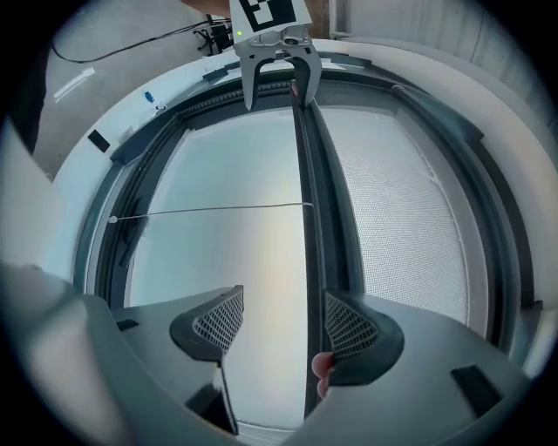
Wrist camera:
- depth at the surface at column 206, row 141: 33.6 centimetres
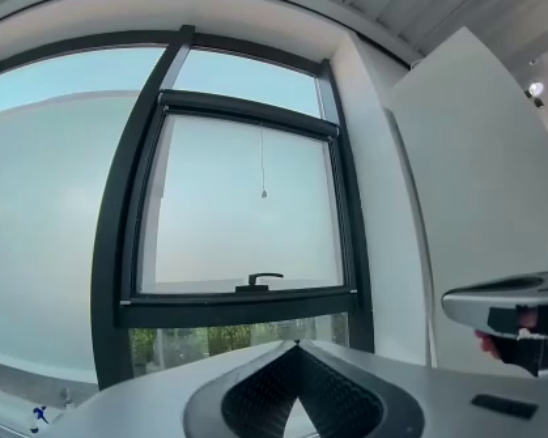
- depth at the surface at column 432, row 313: 44.0 centimetres
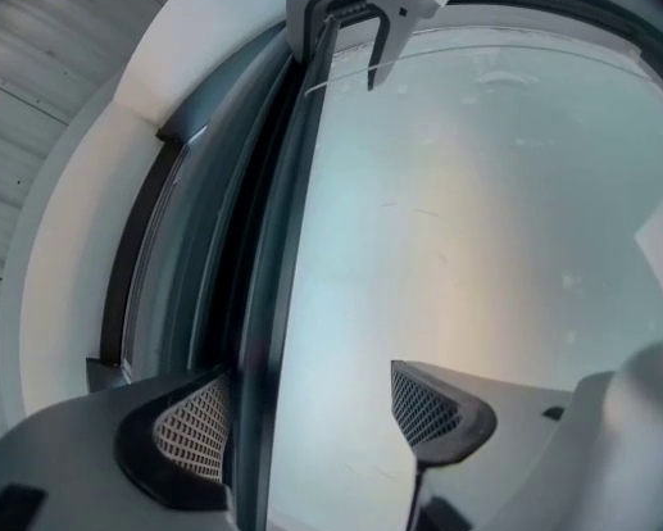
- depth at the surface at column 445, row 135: 15.6 centimetres
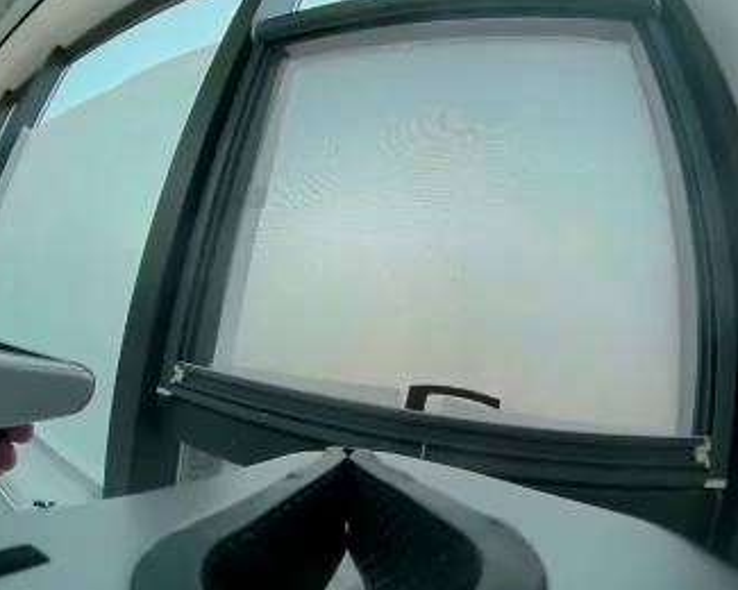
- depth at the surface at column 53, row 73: 124.1 centimetres
